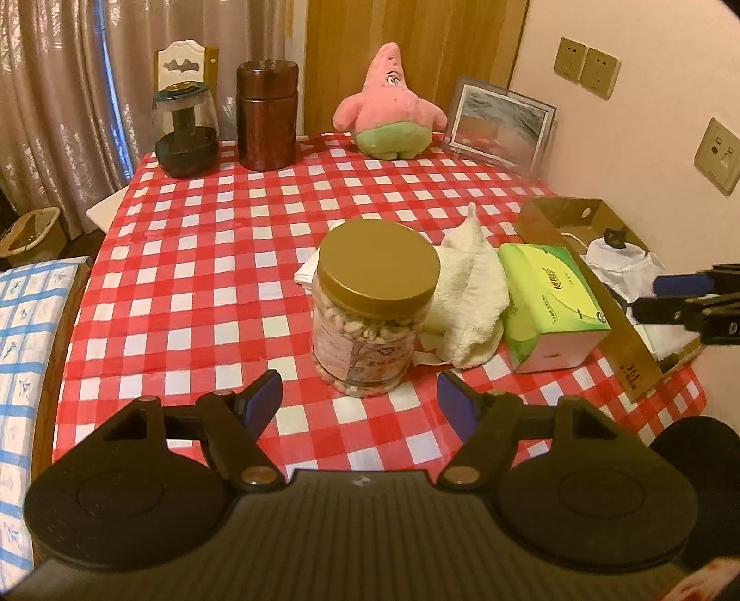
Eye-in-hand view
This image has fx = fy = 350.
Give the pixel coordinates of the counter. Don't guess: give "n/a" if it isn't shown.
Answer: (208, 277)
